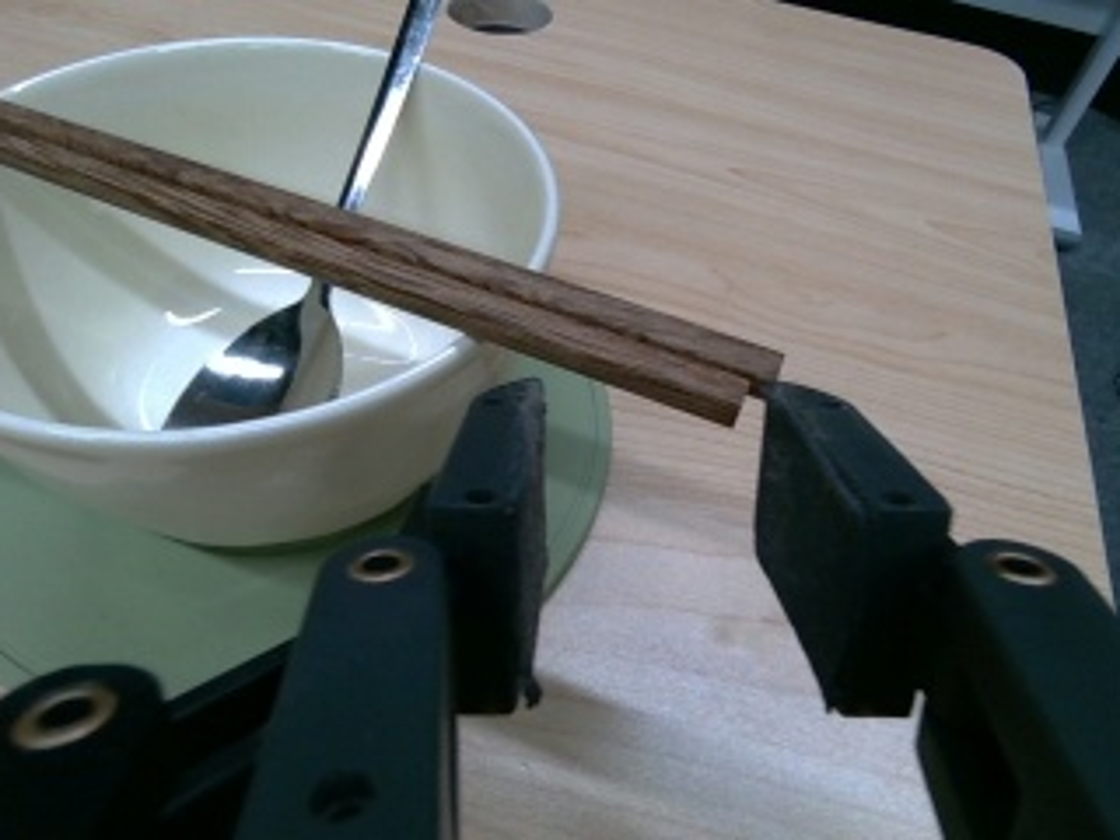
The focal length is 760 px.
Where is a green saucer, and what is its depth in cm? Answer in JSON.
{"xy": [64, 586], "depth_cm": 15.6}
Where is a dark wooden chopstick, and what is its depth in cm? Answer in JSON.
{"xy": [568, 323], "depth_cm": 9.6}
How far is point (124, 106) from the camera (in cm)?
16.8
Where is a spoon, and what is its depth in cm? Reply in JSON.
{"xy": [274, 376], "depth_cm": 16.0}
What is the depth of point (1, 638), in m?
0.149
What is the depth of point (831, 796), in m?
0.148
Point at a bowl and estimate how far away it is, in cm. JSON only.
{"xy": [43, 306], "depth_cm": 16.2}
